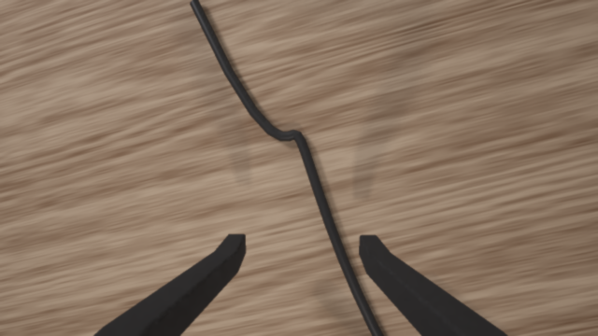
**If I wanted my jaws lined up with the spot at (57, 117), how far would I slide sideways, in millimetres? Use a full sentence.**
Compared with the fingertips, the spot at (57, 117) sits off to the side by 167 mm to the left.

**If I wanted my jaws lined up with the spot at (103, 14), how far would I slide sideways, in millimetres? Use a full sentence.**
Compared with the fingertips, the spot at (103, 14) sits off to the side by 134 mm to the left.

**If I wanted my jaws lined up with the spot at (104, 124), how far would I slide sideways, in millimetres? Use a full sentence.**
Compared with the fingertips, the spot at (104, 124) sits off to the side by 133 mm to the left.

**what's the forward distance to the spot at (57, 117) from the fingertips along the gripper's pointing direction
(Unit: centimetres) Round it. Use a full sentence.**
Along the gripper's pointing direction, the spot at (57, 117) lies ahead of the fingertips by 6 cm.

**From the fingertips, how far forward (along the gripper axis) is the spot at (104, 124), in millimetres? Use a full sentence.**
The spot at (104, 124) lies ahead of the gripper tips, along the gripper axis, by 57 mm.

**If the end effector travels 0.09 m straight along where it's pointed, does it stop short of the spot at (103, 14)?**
nope

